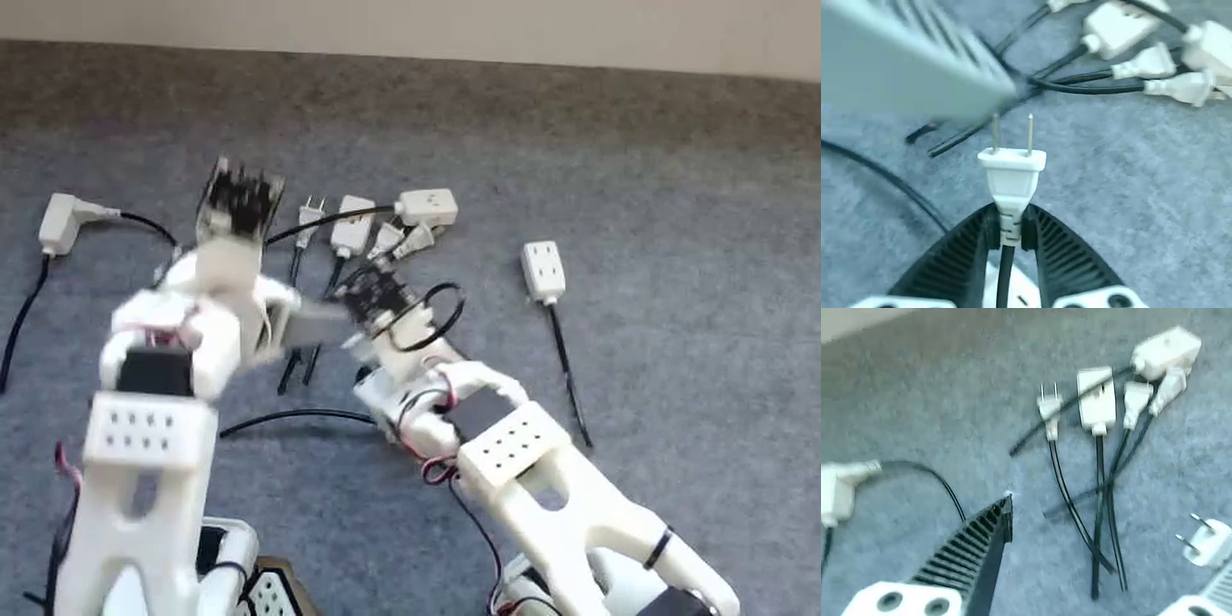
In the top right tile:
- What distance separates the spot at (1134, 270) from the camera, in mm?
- Roughly 168 mm
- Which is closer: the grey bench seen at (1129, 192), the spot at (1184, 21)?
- The grey bench seen at (1129, 192)
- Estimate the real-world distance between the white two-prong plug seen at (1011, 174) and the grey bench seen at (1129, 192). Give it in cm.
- Roughly 10.2 cm
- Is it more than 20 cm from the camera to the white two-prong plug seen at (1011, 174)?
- No
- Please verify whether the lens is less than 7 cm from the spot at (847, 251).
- No
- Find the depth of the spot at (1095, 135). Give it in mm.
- Roughly 185 mm
